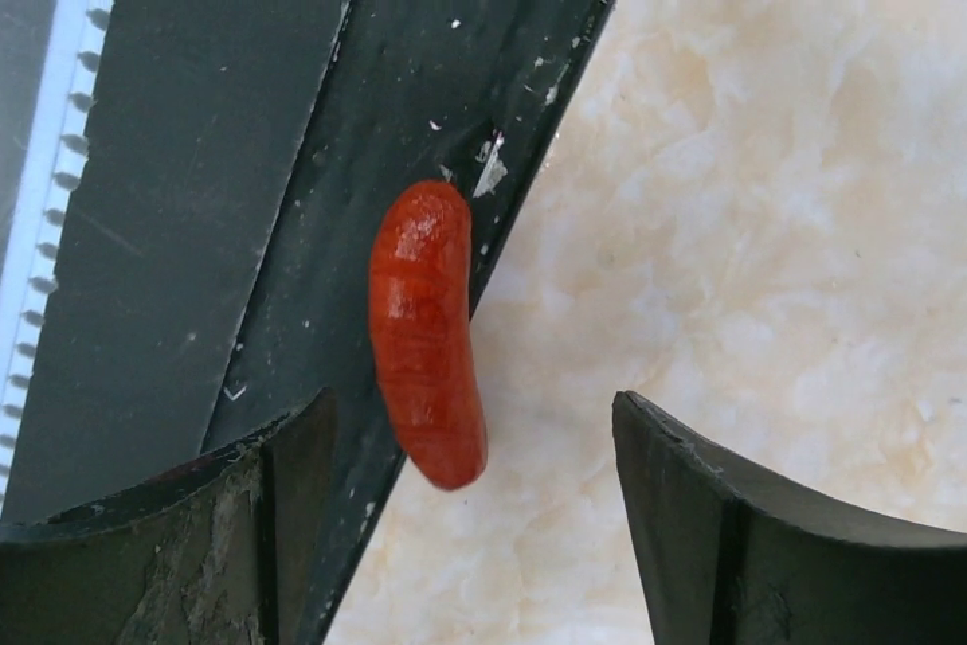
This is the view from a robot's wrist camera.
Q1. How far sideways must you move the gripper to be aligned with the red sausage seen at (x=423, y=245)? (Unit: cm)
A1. About 1.3 cm to the left.

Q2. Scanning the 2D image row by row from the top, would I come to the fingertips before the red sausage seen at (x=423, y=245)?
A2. No.

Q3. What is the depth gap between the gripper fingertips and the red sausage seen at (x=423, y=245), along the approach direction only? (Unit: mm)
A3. 35 mm.

